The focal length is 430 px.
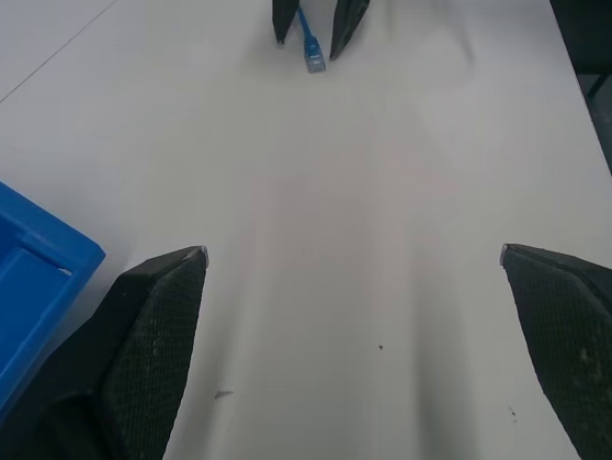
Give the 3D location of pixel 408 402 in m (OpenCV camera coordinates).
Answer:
(0.038, 0.063, 0.158)

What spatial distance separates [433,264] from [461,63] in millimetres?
175

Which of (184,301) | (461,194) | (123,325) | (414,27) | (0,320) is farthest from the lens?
(414,27)

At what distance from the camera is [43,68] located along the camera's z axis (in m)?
0.336

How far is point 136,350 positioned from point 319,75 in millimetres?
265

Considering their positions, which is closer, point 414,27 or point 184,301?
point 184,301

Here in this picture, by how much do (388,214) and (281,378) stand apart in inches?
3.75

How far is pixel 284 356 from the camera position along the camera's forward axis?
174 mm

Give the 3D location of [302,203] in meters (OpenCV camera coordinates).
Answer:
(-0.002, -0.014, 0.225)

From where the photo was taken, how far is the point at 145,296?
0.073 metres

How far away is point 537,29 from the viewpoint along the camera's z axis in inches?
12.55

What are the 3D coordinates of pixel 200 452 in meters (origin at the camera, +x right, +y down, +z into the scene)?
(-0.037, 0.078, 0.154)

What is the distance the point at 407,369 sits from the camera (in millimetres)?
166

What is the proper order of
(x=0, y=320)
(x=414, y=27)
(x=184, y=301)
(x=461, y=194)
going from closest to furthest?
(x=184, y=301), (x=0, y=320), (x=461, y=194), (x=414, y=27)

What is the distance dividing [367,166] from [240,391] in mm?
135

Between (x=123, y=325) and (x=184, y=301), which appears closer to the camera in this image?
(x=123, y=325)

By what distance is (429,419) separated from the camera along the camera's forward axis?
0.504ft

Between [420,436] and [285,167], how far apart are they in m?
0.151

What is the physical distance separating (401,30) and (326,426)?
0.956 feet

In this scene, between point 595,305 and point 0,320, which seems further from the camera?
point 0,320

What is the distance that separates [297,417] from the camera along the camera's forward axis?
15.8 cm

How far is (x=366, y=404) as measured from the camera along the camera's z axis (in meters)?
0.159

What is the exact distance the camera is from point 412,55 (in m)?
0.306
